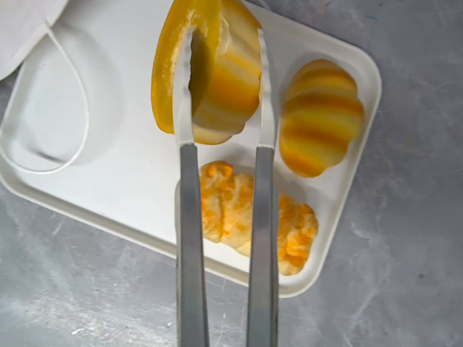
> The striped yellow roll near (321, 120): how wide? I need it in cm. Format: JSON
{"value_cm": 6}
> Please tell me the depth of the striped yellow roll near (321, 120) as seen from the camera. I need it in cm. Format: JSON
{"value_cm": 23}
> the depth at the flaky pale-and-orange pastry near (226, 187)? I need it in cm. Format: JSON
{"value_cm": 23}
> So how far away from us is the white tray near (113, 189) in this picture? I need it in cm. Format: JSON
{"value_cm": 27}
